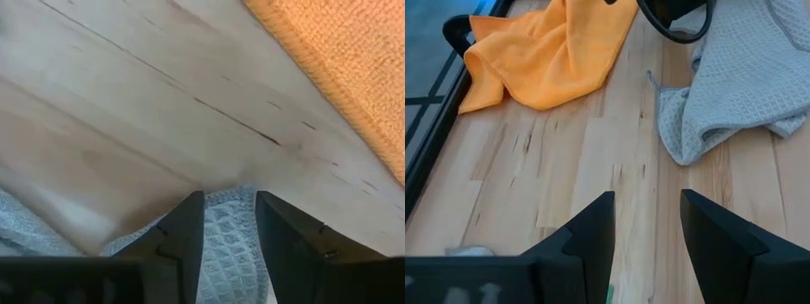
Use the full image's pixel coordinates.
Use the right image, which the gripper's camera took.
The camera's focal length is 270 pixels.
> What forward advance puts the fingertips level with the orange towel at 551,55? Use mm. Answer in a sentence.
The orange towel at 551,55 is 372 mm ahead.
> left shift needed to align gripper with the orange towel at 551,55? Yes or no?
Yes
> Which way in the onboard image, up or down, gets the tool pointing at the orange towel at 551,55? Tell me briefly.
Direction: up.
